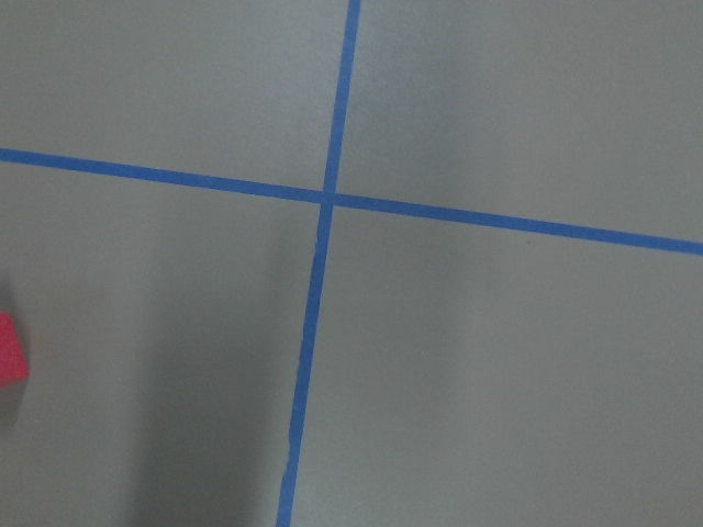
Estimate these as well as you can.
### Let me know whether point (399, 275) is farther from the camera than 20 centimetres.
Yes.

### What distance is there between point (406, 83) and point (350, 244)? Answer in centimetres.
14.3 centimetres or so.

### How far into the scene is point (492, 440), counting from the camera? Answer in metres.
Its depth is about 0.383 metres.

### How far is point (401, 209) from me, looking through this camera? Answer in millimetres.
Around 405 millimetres.

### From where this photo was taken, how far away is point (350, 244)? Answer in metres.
It's about 0.399 metres away.

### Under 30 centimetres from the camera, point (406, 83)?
No.

